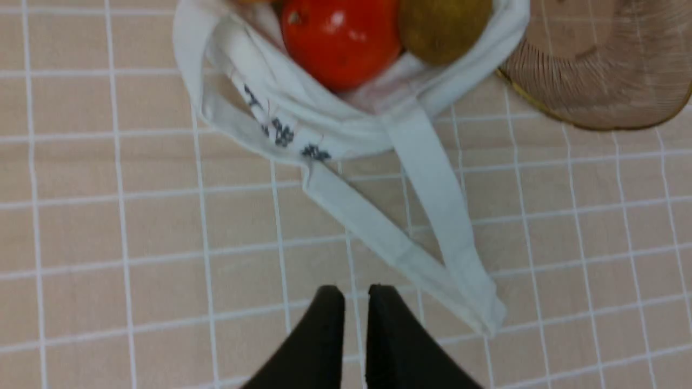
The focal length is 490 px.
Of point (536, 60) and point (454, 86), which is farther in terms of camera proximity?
point (536, 60)

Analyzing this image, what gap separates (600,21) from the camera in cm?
42.1

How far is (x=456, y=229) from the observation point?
0.963 feet

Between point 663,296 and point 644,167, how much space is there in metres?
0.108

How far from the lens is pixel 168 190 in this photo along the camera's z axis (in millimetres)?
310

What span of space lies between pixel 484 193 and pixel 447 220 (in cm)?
9.5

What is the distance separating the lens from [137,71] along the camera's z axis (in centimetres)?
31.5

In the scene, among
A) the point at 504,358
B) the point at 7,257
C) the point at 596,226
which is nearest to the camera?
the point at 7,257

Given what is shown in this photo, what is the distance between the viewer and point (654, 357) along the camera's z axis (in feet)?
1.282

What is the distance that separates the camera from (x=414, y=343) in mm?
87

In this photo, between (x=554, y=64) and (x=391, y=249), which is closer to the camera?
(x=391, y=249)

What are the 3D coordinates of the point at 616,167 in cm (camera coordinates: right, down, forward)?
(22.2, -2.7, 40.6)

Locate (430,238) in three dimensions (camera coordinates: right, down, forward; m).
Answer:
(0.059, 0.027, 0.353)

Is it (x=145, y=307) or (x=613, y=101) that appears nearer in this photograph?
(x=145, y=307)

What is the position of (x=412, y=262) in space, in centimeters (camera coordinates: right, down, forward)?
(4.5, 4.4, 34.3)

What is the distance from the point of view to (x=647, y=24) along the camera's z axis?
0.427 metres

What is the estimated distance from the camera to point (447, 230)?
29.2cm

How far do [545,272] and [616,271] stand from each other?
0.065 meters

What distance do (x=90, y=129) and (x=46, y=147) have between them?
0.026m

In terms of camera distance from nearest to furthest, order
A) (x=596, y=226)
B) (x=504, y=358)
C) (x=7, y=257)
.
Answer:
(x=7, y=257)
(x=504, y=358)
(x=596, y=226)

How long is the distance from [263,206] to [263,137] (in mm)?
46

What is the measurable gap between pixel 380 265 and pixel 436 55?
14.7 cm

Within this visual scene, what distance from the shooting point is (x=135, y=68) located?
315mm
